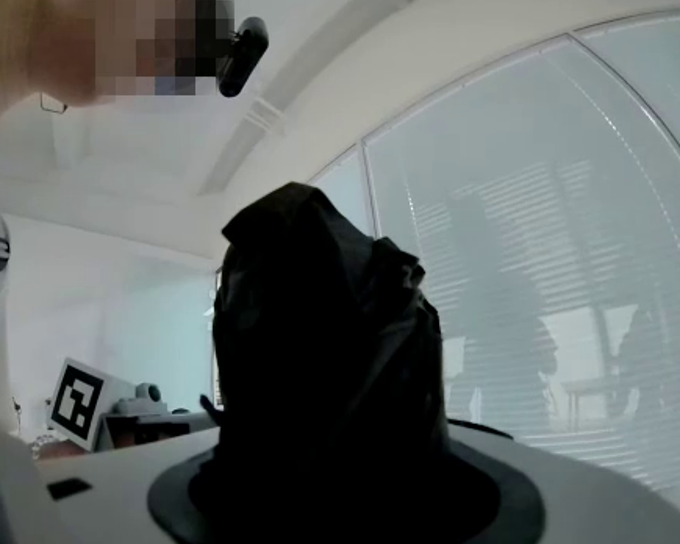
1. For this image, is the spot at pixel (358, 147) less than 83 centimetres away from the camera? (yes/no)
No.
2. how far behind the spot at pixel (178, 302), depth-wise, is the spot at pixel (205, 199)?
Approximately 60 centimetres.
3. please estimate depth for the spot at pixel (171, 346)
That's 213 centimetres.
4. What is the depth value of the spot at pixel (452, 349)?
Estimated at 65 centimetres.
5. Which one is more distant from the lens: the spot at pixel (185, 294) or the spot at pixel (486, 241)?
The spot at pixel (185, 294) is further.
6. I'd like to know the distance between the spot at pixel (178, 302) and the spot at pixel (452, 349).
It's about 274 centimetres.
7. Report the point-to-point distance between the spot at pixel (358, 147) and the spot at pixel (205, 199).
Close to 260 centimetres.
